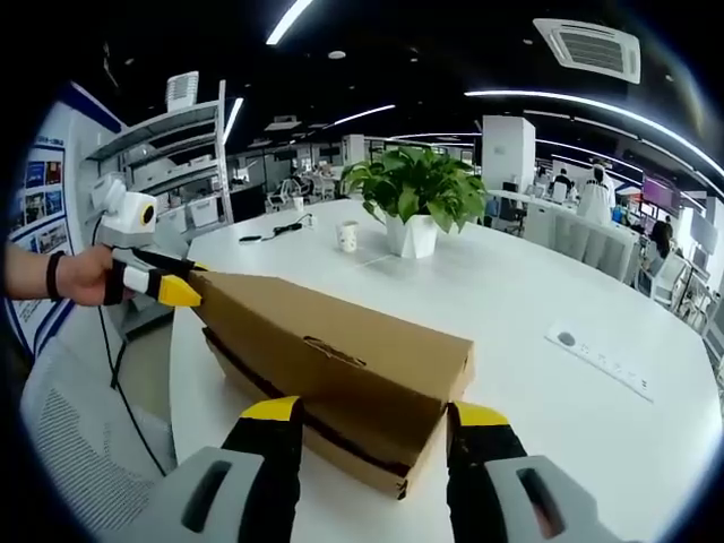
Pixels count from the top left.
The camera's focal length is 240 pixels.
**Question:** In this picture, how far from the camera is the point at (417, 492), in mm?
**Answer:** That's 164 millimetres.

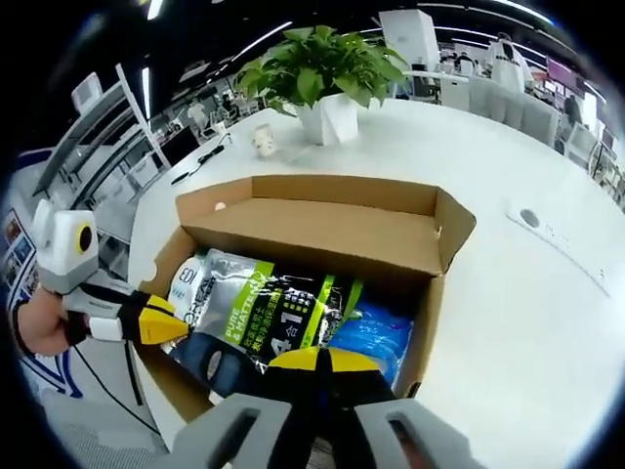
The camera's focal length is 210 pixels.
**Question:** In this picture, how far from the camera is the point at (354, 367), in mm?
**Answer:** That's 84 millimetres.

